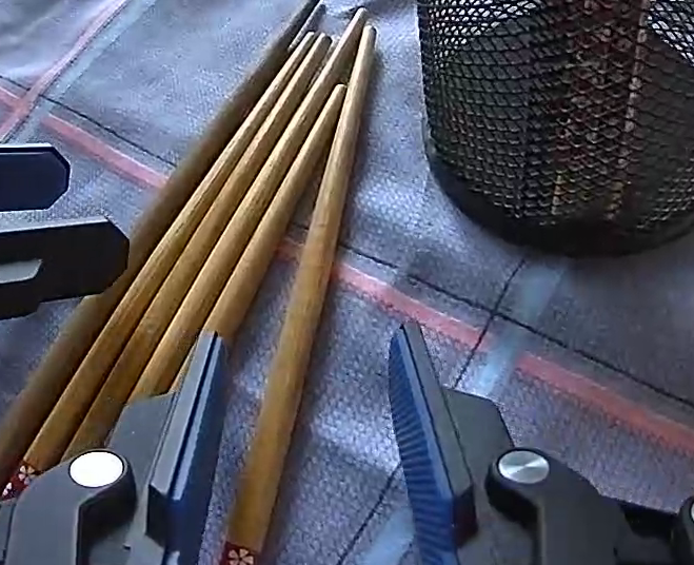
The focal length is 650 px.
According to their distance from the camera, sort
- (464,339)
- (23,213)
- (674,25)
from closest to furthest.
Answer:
(674,25) < (464,339) < (23,213)

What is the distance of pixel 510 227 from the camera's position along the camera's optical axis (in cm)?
14.2

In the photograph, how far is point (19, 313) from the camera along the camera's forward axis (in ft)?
0.385

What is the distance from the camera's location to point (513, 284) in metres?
0.137

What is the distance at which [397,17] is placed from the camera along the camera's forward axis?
18.8 cm

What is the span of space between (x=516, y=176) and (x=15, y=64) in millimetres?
189

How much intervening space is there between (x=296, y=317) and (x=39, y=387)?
0.063m

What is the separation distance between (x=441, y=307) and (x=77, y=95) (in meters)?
0.137

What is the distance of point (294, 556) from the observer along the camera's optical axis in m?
0.115

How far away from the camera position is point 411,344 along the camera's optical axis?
0.112 metres

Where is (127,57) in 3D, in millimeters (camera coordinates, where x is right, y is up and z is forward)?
(-73, 74, 197)

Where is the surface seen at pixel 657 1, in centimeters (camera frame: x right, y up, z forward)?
(4.8, 4.0, 8.3)

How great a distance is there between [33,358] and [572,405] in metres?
0.123

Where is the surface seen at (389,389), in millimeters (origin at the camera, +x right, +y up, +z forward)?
(8, -20, 122)

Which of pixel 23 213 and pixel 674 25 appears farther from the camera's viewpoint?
pixel 23 213

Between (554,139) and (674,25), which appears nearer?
(674,25)

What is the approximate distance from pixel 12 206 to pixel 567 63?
13.9 cm

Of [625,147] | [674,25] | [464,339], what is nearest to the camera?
[674,25]

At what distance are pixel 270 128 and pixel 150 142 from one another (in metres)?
0.038

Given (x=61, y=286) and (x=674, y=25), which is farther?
(x=61, y=286)

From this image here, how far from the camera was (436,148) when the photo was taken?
0.505 feet

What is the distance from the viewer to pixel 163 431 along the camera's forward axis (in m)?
0.090

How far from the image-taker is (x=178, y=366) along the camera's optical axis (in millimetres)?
136
